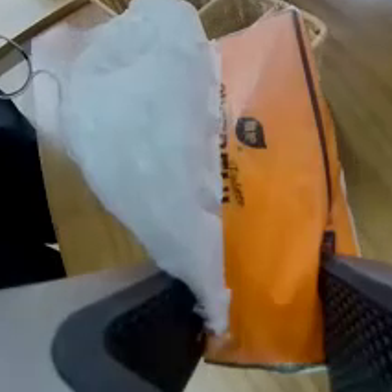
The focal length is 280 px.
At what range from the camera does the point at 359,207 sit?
0.914 ft

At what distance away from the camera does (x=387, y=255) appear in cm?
26.2

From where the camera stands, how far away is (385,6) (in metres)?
0.294

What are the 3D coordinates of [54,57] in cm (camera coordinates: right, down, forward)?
(-26.8, -23.0, 45.7)

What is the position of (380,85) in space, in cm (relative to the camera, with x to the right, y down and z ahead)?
(23.5, -13.5, 28.5)

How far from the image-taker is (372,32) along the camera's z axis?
0.972 ft

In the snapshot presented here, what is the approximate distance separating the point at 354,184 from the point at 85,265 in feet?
1.100

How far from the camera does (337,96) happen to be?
0.302 metres

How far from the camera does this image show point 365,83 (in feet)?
0.956

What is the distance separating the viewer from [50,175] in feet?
1.315

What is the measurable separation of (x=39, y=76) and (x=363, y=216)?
550mm

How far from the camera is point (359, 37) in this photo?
30.2cm
